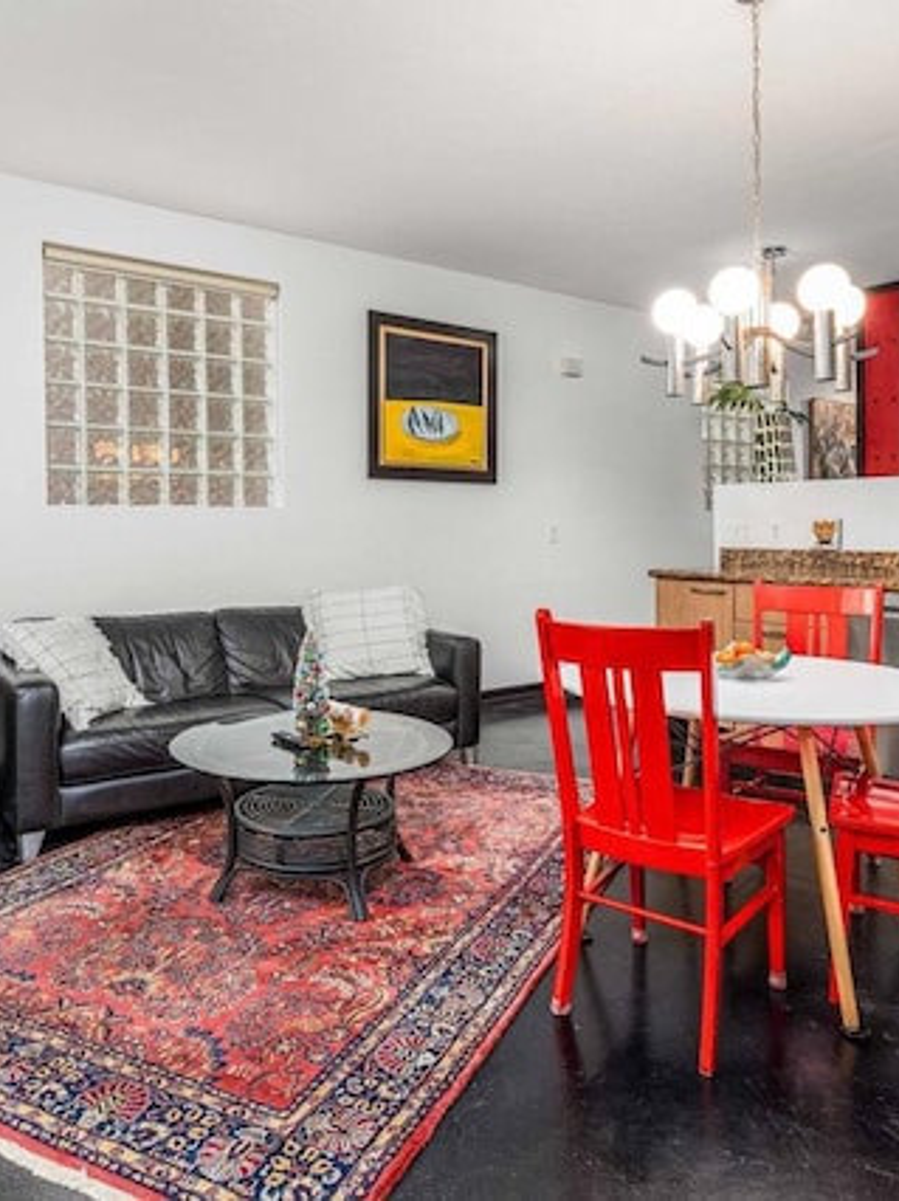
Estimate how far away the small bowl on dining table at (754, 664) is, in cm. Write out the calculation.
Edge pixels: (716, 657), (790, 663)
Physical size ≈ 19.9 cm
Apparent size = sqrt((790 - 716)^2 + (663 - 657)^2) = 74 px
Focal length ≈ 940 px
Distance = focal length * physical size / apparent size = 940 * 19.9 / 74 = 252.8 cm
